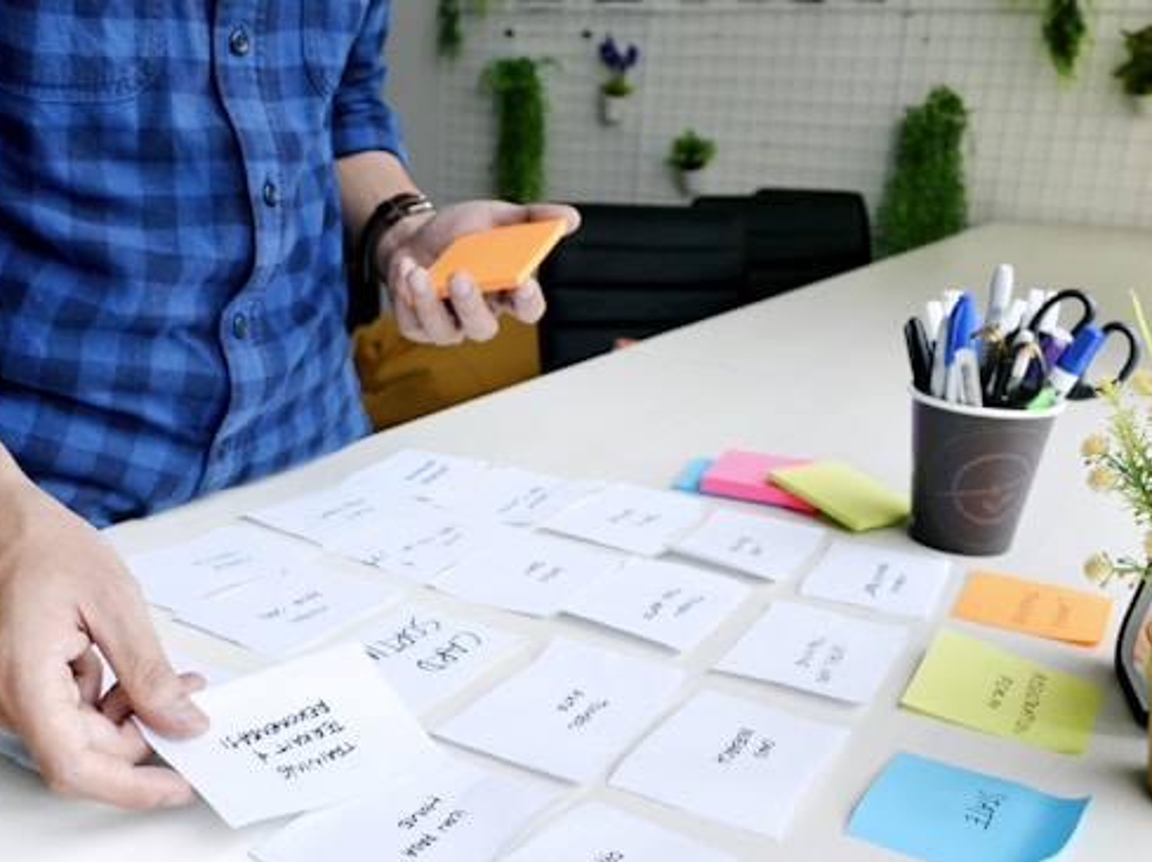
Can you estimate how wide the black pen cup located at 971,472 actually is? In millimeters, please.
72mm.

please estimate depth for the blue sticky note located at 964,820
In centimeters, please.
65.8cm.

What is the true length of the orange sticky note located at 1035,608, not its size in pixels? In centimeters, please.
7.0cm.

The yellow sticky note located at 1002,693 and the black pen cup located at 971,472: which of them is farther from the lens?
The black pen cup.

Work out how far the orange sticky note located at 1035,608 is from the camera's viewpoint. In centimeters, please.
81.6cm.

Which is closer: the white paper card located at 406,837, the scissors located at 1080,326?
The white paper card.

